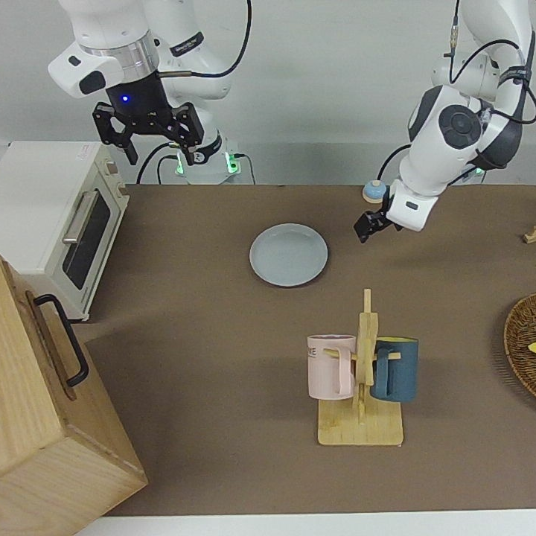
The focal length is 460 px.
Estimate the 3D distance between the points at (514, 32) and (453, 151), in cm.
26.8
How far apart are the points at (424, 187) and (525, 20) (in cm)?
32.8
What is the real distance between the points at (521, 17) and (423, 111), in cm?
23.4
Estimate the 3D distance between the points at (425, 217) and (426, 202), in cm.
2.7
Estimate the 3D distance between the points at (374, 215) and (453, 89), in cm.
25.7
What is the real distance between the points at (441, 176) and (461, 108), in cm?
10.3
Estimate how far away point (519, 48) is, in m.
0.767
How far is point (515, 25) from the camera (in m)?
0.758
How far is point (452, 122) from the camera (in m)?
0.669
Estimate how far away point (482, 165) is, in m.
0.784
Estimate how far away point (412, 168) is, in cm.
74.5
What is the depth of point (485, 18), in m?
0.771
